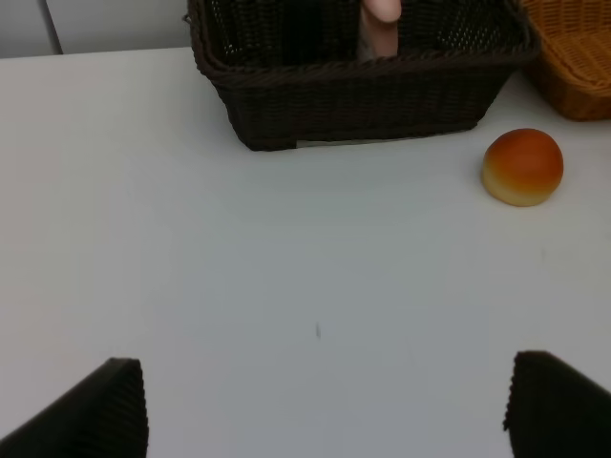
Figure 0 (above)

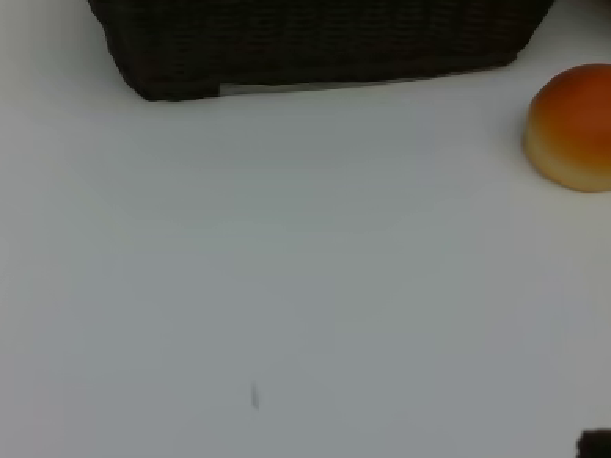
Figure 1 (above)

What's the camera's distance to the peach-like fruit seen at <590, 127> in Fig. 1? About 50.1cm from the camera.
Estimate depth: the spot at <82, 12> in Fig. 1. It's about 58.8cm away.
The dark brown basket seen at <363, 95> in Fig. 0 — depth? Depth: 50.1cm.
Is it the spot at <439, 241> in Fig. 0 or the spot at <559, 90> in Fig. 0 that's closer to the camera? It looks like the spot at <439, 241> in Fig. 0 is nearer.
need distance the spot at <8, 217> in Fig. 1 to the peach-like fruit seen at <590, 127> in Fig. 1 Looks like 30.0cm.
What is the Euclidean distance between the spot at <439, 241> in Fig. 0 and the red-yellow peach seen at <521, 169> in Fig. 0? I get 9.2cm.
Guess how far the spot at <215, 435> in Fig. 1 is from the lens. That's 41.2cm.
